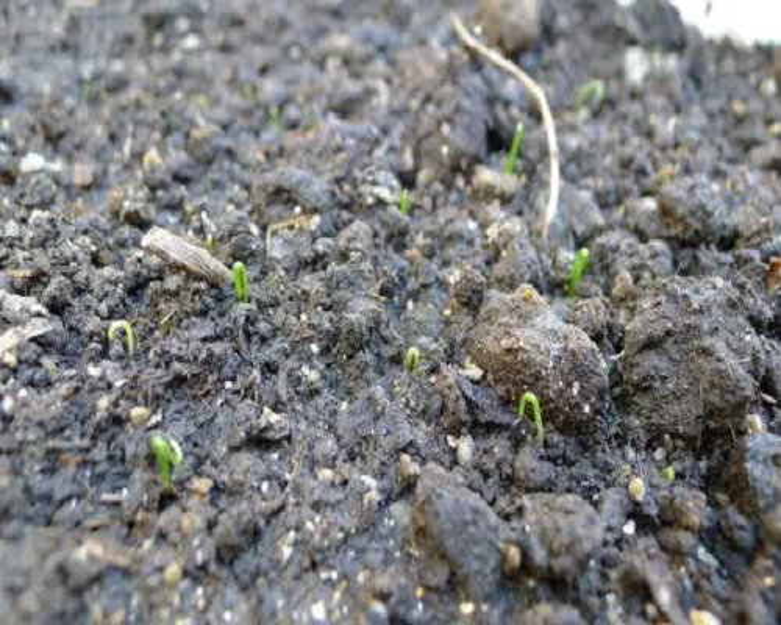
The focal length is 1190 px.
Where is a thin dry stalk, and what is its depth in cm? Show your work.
Pixel: (541, 105)
Endpoints: (455, 14), (555, 216)
Apparent span = sqrt((555 - 455)^2 + (216 - 14)^2) = 225 px
Real span: about 4.4 cm
Distance from the camera = focal length * real span / apparent span = 1190 * 4.4 / 225 = 23.3 cm
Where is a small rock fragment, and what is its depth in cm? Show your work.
Pixel: (460, 532)
Endpoints: (424, 469), (494, 591)
Apparent span = sqrt((494 - 424)^2 + (591 - 469)^2) = 141 px
Real span: about 1.9 cm
Distance from the camera = focal length * real span / apparent span = 1190 * 1.9 / 141 = 16.0 cm
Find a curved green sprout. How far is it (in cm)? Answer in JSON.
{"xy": [534, 411], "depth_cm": 17.9}
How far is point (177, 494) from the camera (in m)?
0.17
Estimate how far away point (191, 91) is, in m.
0.24
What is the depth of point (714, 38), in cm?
26.2
